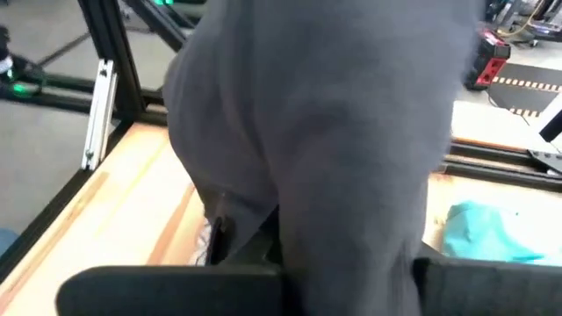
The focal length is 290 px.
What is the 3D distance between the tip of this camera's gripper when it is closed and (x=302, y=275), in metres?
0.05

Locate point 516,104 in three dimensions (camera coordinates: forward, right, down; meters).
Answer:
(2.328, 1.921, -0.448)

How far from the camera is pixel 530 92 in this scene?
250.8 cm

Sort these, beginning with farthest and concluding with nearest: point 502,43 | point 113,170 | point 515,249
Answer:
point 502,43, point 113,170, point 515,249

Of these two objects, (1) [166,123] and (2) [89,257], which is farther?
(1) [166,123]

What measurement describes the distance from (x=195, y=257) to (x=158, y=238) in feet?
0.17

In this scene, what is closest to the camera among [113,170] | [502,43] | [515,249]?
[515,249]

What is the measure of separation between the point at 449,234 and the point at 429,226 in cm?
4.4

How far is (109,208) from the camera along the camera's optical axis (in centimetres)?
35.2

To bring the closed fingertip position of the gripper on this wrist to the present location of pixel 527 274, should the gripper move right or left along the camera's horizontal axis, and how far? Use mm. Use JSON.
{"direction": "right", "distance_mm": 20}

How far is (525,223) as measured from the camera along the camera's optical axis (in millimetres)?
312

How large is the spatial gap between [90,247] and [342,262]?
35.4 centimetres

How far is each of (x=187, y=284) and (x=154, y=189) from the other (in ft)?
1.26

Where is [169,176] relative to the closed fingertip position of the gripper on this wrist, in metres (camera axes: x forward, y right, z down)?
(0.289, -0.173, 0.007)

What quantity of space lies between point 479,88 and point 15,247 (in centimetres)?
302.9

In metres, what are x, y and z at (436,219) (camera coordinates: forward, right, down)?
(0.399, 0.215, 0.085)

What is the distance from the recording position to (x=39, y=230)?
0.32 meters

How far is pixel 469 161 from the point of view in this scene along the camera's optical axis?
0.47 metres

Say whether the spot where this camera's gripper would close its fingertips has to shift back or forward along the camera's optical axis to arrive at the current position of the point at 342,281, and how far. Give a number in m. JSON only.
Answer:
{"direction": "back", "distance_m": 0.052}

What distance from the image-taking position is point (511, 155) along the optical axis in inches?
19.12

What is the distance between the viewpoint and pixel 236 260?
6.0 centimetres

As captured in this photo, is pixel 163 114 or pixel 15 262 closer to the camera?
pixel 15 262

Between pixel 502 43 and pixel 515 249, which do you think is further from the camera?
pixel 502 43

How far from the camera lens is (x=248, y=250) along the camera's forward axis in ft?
0.21

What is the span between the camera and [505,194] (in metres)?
0.45

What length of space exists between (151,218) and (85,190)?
0.10 m

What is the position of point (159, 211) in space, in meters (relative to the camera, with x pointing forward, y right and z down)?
(0.358, -0.159, 0.066)
